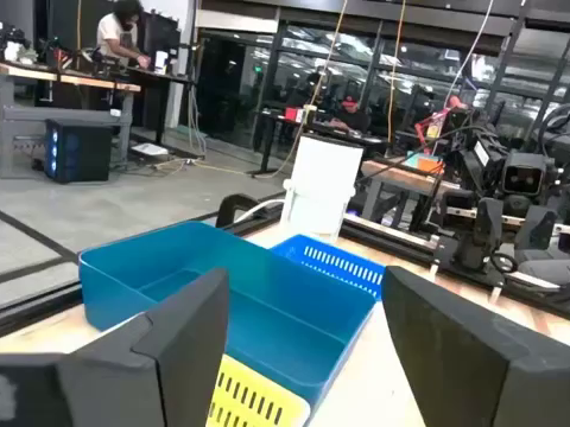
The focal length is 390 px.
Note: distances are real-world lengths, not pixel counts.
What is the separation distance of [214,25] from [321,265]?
14.846ft

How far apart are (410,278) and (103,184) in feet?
11.454

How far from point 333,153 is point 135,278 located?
345 millimetres

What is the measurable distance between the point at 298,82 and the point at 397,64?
1.043 metres

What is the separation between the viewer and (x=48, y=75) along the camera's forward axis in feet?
8.424

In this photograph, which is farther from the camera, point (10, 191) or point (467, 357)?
point (10, 191)

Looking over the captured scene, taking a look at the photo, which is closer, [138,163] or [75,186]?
[75,186]

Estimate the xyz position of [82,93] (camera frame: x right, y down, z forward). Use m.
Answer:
(-1.742, -1.036, 3.249)

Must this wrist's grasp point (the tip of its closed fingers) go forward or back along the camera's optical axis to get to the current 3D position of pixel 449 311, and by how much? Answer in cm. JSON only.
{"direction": "back", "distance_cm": 3.3}

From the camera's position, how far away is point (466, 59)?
3.779 m

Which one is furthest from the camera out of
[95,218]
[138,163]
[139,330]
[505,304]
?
[138,163]

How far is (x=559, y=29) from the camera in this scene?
3.413 m

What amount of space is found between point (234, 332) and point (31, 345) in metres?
0.189

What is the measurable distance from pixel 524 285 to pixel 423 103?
355.5 centimetres

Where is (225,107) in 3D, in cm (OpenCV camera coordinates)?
(-72.3, -127.5, 461.4)

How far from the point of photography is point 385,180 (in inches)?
79.92

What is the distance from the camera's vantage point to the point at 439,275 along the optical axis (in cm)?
70.2

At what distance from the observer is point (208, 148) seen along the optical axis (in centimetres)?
472.4

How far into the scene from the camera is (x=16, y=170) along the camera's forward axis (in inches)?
120.15

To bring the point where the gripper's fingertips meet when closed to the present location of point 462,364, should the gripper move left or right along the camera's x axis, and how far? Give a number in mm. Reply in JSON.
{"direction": "right", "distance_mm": 25}

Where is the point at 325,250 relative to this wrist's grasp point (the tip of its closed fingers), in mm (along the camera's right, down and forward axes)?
(53, 35, 464)

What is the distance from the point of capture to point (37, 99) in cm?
304.6

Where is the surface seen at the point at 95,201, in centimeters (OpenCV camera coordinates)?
(-141.4, -9.3, 282.3)

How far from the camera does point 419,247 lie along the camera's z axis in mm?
800

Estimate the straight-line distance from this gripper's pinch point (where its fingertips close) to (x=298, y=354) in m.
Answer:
0.322

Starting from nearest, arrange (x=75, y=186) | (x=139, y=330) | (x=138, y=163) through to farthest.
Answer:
1. (x=139, y=330)
2. (x=75, y=186)
3. (x=138, y=163)

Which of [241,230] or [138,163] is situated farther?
[138,163]
